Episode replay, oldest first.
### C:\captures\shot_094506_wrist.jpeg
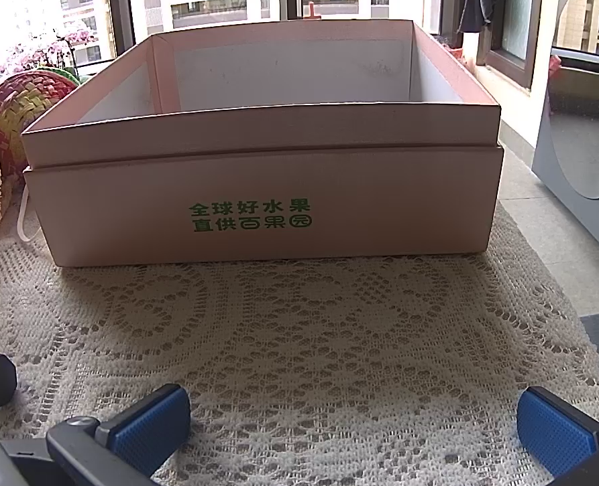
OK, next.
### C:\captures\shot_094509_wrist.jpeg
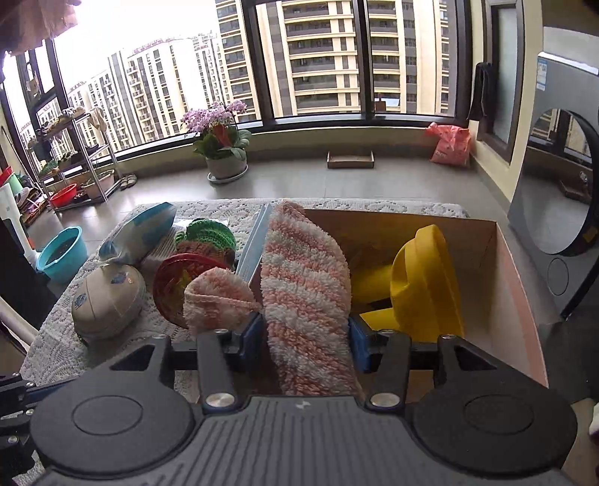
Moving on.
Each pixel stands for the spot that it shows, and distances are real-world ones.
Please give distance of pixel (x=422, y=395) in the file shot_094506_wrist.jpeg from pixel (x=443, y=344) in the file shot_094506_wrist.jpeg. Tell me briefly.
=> Close to 24 mm.
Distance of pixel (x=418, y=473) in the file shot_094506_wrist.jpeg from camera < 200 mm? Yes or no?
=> Yes.
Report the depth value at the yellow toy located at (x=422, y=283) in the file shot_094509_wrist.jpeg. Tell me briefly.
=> Somewhere near 155 mm.
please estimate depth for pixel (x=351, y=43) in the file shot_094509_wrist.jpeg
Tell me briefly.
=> I'd say 1368 mm.
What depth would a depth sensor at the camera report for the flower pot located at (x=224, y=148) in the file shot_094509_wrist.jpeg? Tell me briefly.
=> I'd estimate 1556 mm.
